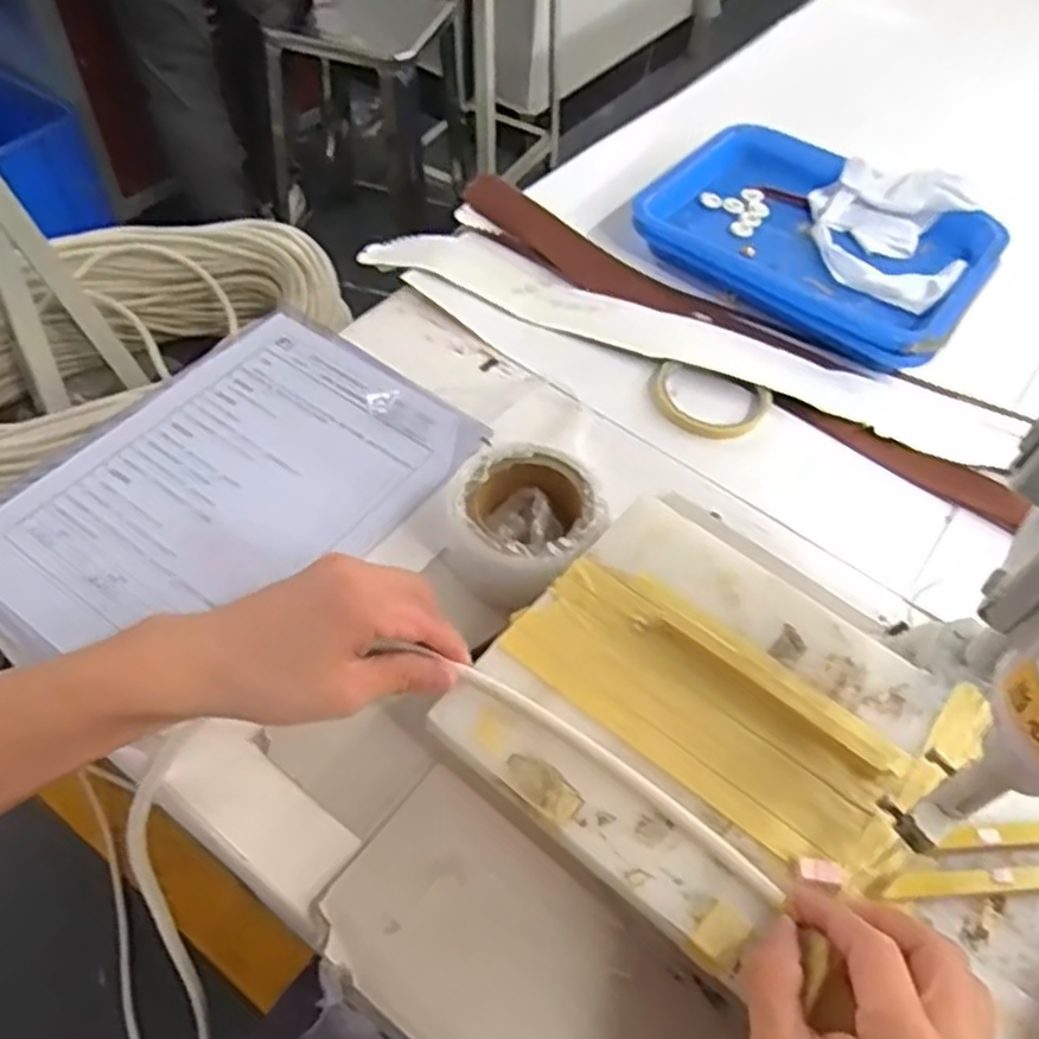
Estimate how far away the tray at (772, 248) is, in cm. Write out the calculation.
Opposite edges: (664, 172), (967, 310)
Actual size ~ 30.0 cm
Apparent size = sqrt((967 - 664)**2 + (310 - 172)**2) = 333 px
Focal length ~ 840 px
Depth = focal length * actual size / apparent size = 840 * 30.0 / 333 = 75.7 cm
